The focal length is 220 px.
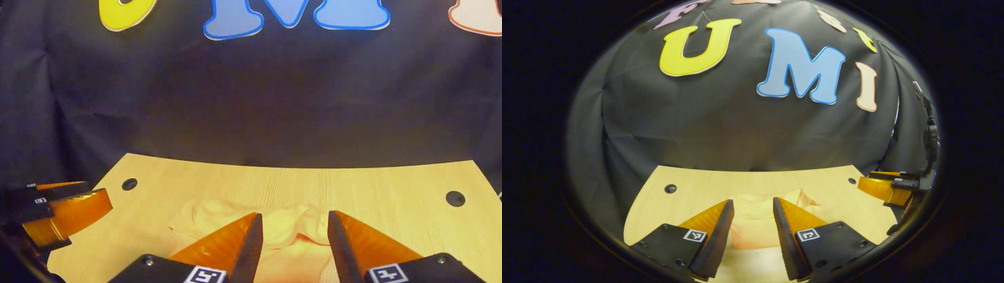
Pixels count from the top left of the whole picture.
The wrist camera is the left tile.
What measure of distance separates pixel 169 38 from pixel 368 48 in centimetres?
39.9

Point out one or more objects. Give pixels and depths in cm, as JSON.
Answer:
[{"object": "shirt", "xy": [279, 255], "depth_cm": 34.1}]

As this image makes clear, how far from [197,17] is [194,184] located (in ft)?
1.423

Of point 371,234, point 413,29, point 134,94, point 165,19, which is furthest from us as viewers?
point 134,94

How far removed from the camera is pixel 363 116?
1.370 feet

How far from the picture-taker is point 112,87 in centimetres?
55.0

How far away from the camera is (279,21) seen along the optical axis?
34.4 cm

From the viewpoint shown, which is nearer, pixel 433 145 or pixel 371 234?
pixel 371 234

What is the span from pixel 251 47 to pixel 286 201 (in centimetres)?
36.2

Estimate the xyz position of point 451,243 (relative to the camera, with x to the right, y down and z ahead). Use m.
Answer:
(0.353, 0.219, 0.244)

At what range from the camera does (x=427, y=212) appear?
328mm

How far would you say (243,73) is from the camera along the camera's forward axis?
427 millimetres

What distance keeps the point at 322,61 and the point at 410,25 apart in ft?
0.617

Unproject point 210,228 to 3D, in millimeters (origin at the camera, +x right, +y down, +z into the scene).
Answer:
(-84, 188, 401)

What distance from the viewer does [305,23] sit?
0.334 m

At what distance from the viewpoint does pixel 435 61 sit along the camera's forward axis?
0.297m

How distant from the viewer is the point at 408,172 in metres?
0.440

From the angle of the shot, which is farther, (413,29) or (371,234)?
(413,29)
